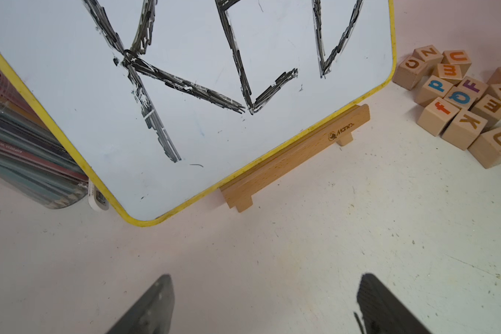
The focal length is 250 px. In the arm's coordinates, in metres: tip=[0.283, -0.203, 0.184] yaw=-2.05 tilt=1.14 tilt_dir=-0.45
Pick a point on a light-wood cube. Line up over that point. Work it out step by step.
Light-wood cube: at (495, 147)
Going straight down, the gripper lands at: (279, 328)
Offset right in the picture ≈ 0.246 m
Offset up in the picture ≈ 0.151 m
Picture right, in the arm's axes = (cos(yaw), sin(yaw)) = (cos(-2.05), sin(-2.05)) = (-0.461, -0.887)
Picture up, in the arm's axes = (-sin(yaw), cos(yaw)) = (0.887, -0.461)
Move = offset right × picture right + offset up × picture up = 0.246 × (-0.461, -0.887) + 0.151 × (0.887, -0.461) = (0.021, -0.288) m
New position = tip + move = (0.283, -0.203) + (0.021, -0.288) = (0.304, -0.491) m
Distance to move = √(0.021² + (-0.288)²) = 0.289 m
Lined up already (within 0.02 m)? 0.289 ≥ 0.02, so no
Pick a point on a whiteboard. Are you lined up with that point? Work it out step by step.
Whiteboard: at (261, 22)
Going straight down, the gripper lands at: (279, 328)
Offset right in the picture ≈ -0.003 m
Offset up in the picture ≈ 0.201 m
Picture right, in the arm's axes = (cos(yaw), sin(yaw)) = (cos(-2.05), sin(-2.05)) = (-0.461, -0.887)
Picture up, in the arm's axes = (-sin(yaw), cos(yaw)) = (0.887, -0.461)
Move = offset right × picture right + offset up × picture up = -0.003 × (-0.461, -0.887) + 0.201 × (0.887, -0.461) = (0.180, -0.090) m
New position = tip + move = (0.283, -0.203) + (0.180, -0.090) = (0.463, -0.293) m
Distance to move = √(0.180² + (-0.090)²) = 0.201 m
Lined up (within 0.02 m)? 0.201 ≥ 0.02, so no
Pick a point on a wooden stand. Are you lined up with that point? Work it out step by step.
Wooden stand: at (238, 190)
Going straight down, the gripper lands at: (279, 328)
Offset right in the picture ≈ -0.035 m
Offset up in the picture ≈ 0.104 m
Picture right, in the arm's axes = (cos(yaw), sin(yaw)) = (cos(-2.05), sin(-2.05)) = (-0.461, -0.887)
Picture up, in the arm's axes = (-sin(yaw), cos(yaw)) = (0.887, -0.461)
Move = offset right × picture right + offset up × picture up = -0.035 × (-0.461, -0.887) + 0.104 × (0.887, -0.461) = (0.108, -0.017) m
New position = tip + move = (0.283, -0.203) + (0.108, -0.017) = (0.391, -0.220) m
Distance to move = √(0.108² + (-0.017)²) = 0.109 m
Lined up (within 0.02 m)? 0.109 ≥ 0.02, so no
